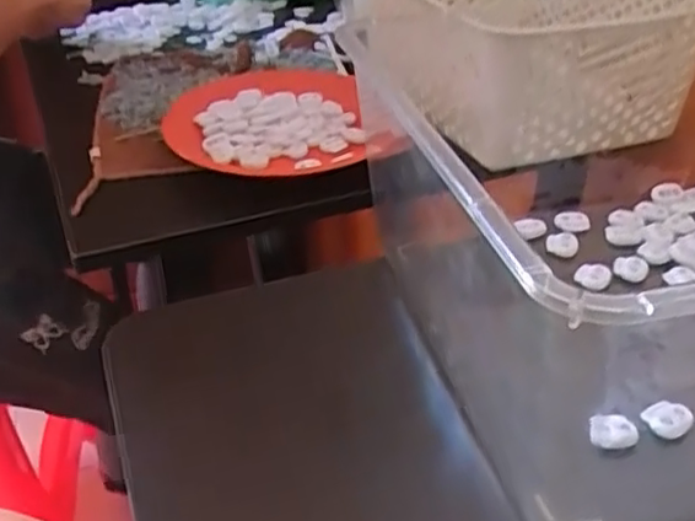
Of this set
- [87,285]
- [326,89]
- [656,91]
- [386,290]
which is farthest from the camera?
[87,285]

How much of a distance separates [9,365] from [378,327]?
0.470 metres

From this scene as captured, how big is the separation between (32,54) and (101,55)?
3.18 inches

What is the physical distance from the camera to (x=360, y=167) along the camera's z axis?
1.796ft

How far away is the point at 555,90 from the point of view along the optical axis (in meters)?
0.570

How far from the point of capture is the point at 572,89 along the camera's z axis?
1.877 ft

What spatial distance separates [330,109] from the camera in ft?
2.192

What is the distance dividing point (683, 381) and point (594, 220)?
16.2cm

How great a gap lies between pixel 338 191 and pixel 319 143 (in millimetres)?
84

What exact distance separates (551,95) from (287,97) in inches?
9.20

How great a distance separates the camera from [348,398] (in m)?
0.506

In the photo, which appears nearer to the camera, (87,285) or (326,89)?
(326,89)

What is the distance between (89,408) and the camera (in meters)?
0.804

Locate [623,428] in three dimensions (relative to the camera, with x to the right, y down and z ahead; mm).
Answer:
(128, 78, 370)

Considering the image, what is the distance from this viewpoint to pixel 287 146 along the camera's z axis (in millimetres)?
621

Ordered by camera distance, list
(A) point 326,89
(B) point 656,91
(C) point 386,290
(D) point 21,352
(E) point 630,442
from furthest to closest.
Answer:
(D) point 21,352 → (A) point 326,89 → (B) point 656,91 → (C) point 386,290 → (E) point 630,442

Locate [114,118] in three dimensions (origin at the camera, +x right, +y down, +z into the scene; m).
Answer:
(-0.205, -0.125, 0.666)

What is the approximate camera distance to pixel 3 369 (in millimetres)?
776

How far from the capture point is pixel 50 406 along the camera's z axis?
80.3 centimetres

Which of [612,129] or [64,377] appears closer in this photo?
[612,129]

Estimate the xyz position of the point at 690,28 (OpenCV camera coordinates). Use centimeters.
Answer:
(25.4, -17.2, 59.1)

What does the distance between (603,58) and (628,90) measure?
0.140 ft

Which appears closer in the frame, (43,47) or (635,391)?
(635,391)
